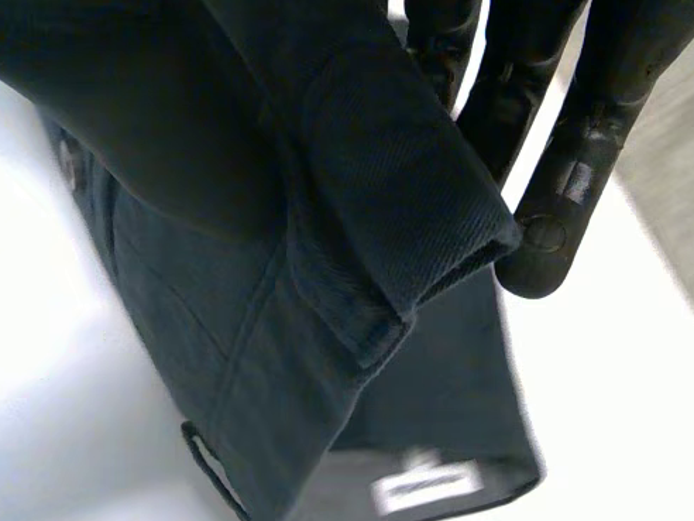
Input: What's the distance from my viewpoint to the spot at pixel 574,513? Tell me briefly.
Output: 358 millimeters.
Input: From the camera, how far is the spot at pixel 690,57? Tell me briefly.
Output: It's 627 millimeters away.
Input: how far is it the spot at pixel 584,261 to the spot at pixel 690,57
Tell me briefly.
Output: I'd say 299 millimeters.
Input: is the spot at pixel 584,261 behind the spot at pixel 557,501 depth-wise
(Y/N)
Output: Y
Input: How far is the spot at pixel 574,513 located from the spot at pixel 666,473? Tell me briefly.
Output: Straight line: 140 millimeters.
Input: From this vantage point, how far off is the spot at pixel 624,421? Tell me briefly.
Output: 443 millimeters, roughly.
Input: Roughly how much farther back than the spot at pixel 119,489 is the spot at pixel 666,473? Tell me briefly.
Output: It's 223 millimeters farther away.
